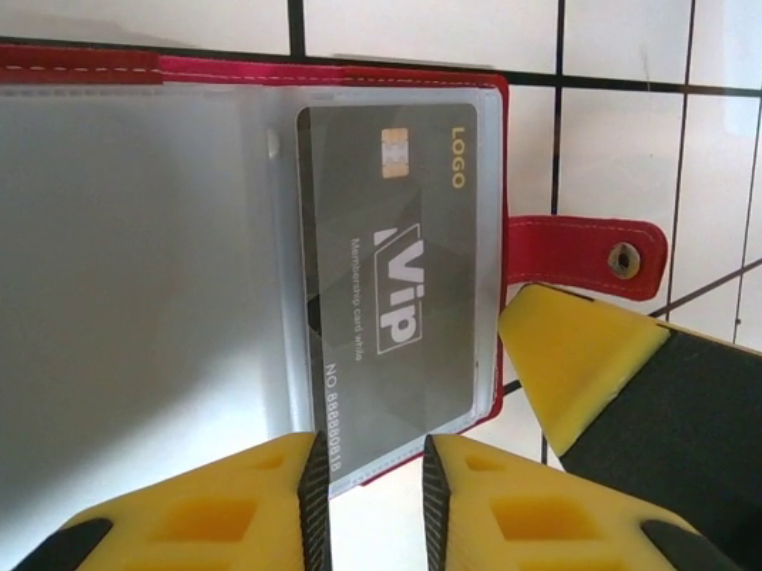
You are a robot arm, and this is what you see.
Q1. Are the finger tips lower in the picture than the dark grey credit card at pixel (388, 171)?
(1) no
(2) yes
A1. (2) yes

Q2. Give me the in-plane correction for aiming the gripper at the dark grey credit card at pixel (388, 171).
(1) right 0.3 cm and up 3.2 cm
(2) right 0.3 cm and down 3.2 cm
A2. (1) right 0.3 cm and up 3.2 cm

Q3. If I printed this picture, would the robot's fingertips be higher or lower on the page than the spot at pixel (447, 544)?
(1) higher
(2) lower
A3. (1) higher

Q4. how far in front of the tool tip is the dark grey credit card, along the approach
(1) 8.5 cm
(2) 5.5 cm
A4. (2) 5.5 cm

